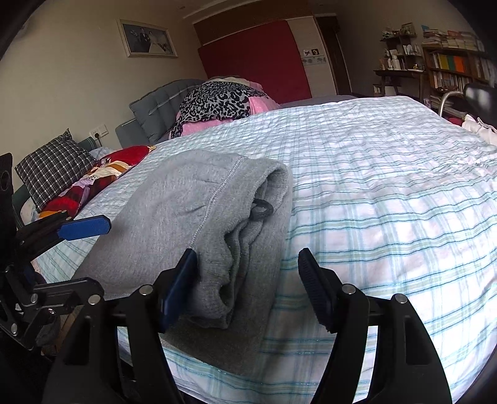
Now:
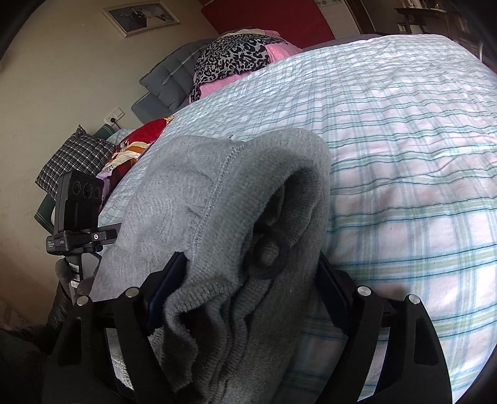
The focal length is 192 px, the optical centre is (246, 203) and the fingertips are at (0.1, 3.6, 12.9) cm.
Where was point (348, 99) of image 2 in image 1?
[310, 148]
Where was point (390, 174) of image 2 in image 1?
[333, 189]
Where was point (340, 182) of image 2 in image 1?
[299, 195]
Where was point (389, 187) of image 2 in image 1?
[331, 194]
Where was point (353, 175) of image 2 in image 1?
[307, 191]
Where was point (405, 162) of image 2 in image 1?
[344, 184]
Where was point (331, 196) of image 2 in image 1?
[293, 199]
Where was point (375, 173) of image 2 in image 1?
[322, 189]
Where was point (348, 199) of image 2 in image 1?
[304, 200]
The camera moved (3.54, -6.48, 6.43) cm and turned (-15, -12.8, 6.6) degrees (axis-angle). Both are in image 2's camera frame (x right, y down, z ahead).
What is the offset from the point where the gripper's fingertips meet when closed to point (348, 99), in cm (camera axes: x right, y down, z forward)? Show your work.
In image 1: (310, 148)
Lens distortion: too large to triangulate
Depth by eye ≈ 23.0 cm
Right of the camera ≈ 15.5 cm
Down from the camera ≈ -15.9 cm
From the fingertips = (right, down, depth) - fingertips = (15.5, -15.9, 23.0) - (0.1, 3.6, 12.9) = (15.4, -19.5, 10.1) cm
Would the fingertips close on that exact spot? no
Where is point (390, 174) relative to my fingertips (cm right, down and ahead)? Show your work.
In image 1: (333, 189)
Lens distortion: significant, but it mostly cancels in the depth
Without the rotation = (333, 189) rotated by (15, 12.8, -6.6) degrees = (394, 115)
Parallax in y = 115 - 174 = -59 px
Pixels from centre = 115 - 203 = -88 px
Depth = (focal length * move down - pixels from centre * move ahead) / parallax = (192 * (-6.48) - (-88) * 6.43) / (-59) = (-1244.16 - (-565.84)) / (-59) = -678.32 / (-59) = 11.5 cm
Right of the camera ≈ 11.1 cm
Down from the camera ≈ -2.2 cm
From the fingertips = (right, down, depth) - fingertips = (11.1, -2.2, 11.5) - (0.1, 3.6, 12.9) = (11.0, -5.8, -1.4) cm
Would the fingertips close on that exact spot? no
